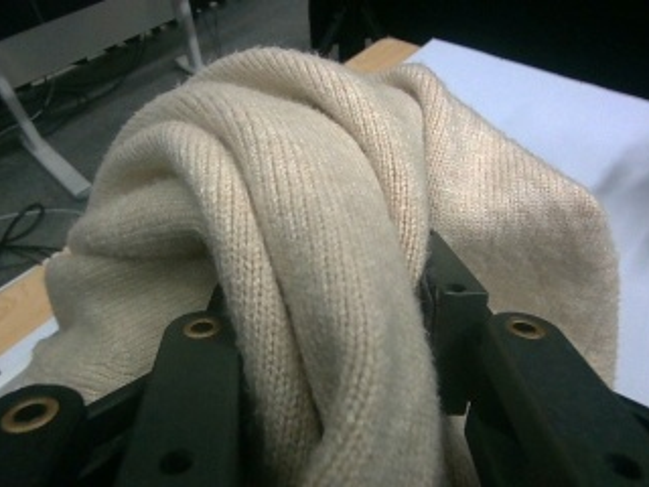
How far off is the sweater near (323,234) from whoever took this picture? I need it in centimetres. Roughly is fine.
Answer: 7 cm
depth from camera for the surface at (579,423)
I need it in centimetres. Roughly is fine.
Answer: 6 cm
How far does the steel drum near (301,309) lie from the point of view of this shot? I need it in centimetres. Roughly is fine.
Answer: Steel drum not found
